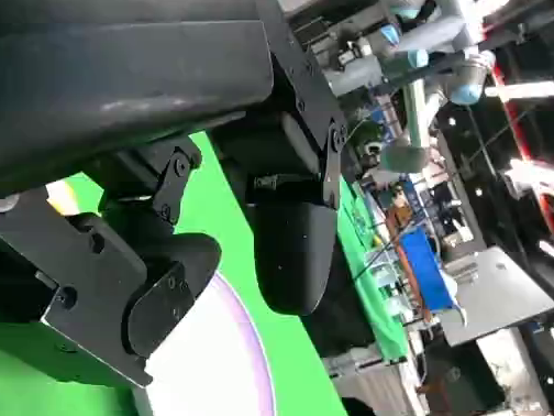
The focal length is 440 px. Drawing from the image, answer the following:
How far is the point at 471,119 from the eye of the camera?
5.513 metres

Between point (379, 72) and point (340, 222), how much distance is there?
807 mm

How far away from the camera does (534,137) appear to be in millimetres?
5350

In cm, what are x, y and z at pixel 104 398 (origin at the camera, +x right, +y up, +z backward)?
(-10.4, -11.6, -25.8)

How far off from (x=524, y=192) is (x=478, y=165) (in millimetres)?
654

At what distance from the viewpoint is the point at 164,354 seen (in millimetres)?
327

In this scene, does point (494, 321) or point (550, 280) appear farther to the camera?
point (550, 280)

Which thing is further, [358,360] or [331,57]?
[331,57]

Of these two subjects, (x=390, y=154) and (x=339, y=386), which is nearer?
(x=339, y=386)

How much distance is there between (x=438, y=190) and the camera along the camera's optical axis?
5.652 metres

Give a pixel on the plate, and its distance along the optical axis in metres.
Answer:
(215,392), 0.368 metres

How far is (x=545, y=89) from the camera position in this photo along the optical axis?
4.604 m

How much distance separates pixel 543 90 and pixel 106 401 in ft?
18.024

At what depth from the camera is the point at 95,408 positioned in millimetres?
248

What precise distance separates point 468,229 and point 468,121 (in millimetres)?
1394

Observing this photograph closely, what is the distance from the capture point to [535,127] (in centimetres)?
531.0

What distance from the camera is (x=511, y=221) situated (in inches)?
216.39

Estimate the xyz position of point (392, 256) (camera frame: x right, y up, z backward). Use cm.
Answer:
(31.9, -13.5, -118.9)
